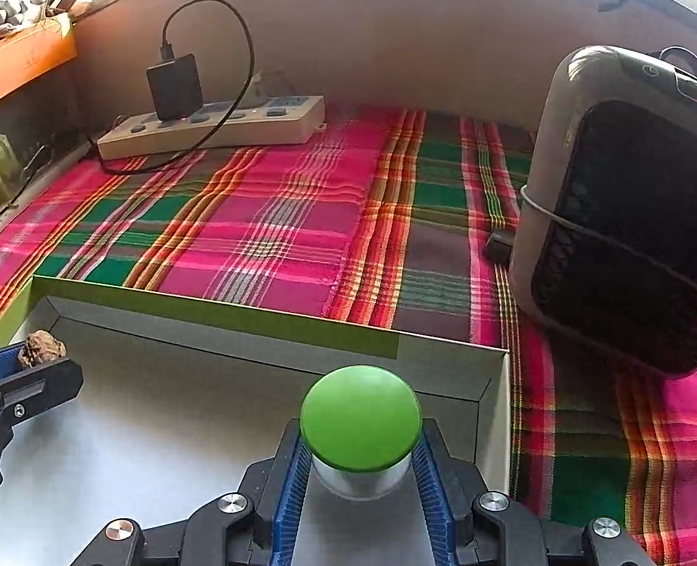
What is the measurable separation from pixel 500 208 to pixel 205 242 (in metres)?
0.20

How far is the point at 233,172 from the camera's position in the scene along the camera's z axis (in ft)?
0.96

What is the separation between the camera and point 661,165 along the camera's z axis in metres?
0.09

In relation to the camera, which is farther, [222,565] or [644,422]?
[644,422]

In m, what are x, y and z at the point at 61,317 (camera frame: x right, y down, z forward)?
(-0.175, 0.014, 0.185)

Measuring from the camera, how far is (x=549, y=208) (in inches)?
5.13

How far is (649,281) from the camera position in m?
0.11

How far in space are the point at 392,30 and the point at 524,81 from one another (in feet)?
0.48

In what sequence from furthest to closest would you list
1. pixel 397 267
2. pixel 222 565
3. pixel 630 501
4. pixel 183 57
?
pixel 183 57
pixel 397 267
pixel 630 501
pixel 222 565

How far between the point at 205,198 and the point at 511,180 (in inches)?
9.24

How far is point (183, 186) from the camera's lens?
0.29 m

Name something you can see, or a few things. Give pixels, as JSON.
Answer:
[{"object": "light green-capped clear jar", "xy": [361, 434]}]

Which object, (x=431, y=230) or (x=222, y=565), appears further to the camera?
(x=431, y=230)

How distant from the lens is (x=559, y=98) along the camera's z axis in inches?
4.52

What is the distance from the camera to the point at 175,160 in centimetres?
32.3

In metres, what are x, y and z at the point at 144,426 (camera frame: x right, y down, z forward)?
(-0.088, 0.058, 0.138)

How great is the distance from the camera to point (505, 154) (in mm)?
316

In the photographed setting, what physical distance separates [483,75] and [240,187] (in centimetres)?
27.7
